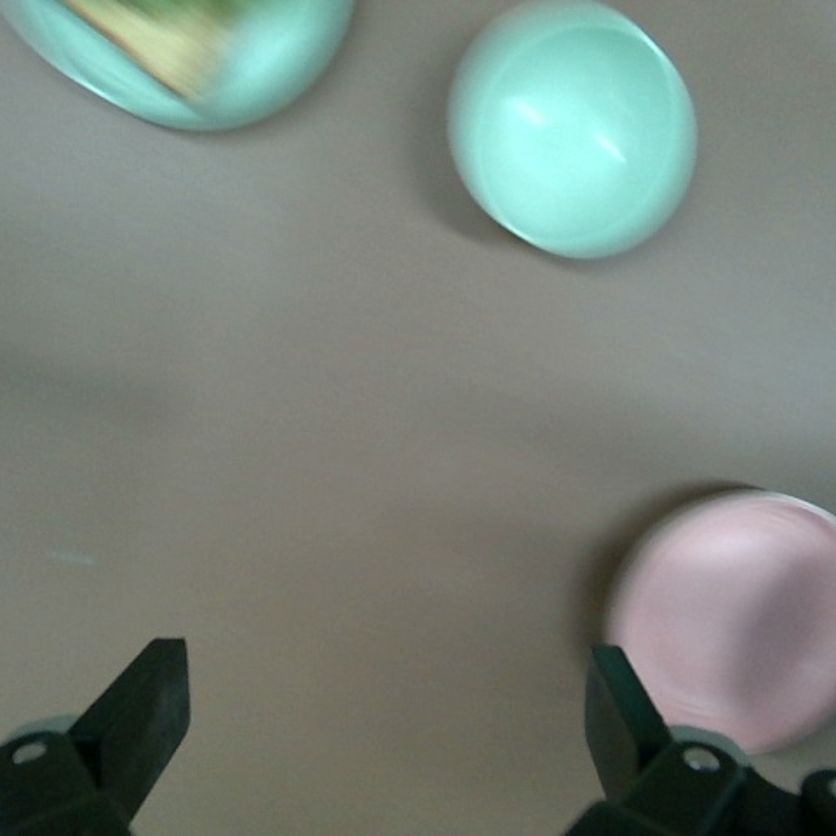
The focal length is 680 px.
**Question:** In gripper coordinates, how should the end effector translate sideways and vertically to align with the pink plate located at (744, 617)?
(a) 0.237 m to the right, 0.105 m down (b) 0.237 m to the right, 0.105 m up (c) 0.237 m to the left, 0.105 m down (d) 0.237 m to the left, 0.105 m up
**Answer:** a

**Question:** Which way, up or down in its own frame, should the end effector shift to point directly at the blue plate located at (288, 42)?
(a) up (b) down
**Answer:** a

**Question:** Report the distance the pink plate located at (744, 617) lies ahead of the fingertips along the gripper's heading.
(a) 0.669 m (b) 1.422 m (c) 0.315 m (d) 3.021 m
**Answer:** c

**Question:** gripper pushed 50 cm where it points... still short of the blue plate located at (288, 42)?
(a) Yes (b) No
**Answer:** b

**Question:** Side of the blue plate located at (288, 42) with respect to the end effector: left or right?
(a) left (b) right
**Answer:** a

